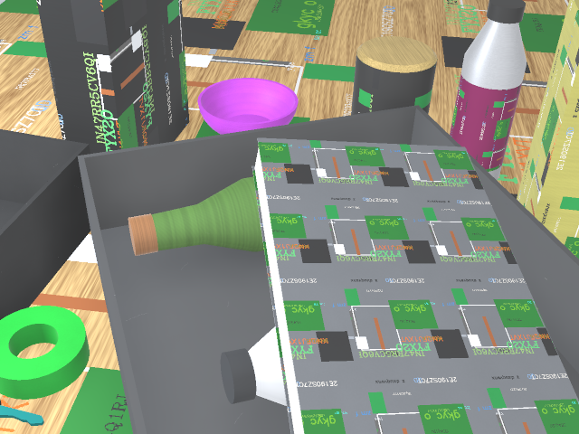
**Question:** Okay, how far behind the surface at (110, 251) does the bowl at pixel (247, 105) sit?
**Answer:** Around 7.6 inches.

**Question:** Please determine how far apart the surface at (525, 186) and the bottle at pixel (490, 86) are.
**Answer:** Around 3.7 inches.

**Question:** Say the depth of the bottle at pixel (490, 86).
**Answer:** Around 24.2 inches.

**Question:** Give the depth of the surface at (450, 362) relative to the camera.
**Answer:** Around 14.8 inches.

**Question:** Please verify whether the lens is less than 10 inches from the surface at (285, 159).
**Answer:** Nope.

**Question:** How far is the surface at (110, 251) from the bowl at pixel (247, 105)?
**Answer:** Around 10.4 inches.

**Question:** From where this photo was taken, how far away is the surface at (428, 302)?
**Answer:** Around 15.8 inches.

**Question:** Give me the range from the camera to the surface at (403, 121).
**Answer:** Around 25.2 inches.

